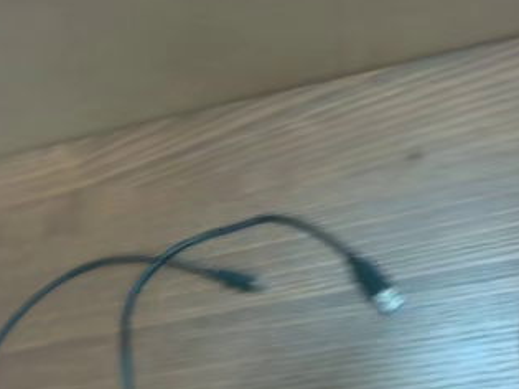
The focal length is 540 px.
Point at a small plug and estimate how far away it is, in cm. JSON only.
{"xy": [383, 295], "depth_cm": 35.0}
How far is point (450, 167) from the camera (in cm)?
36.8
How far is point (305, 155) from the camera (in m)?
0.392
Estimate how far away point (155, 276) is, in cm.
39.2
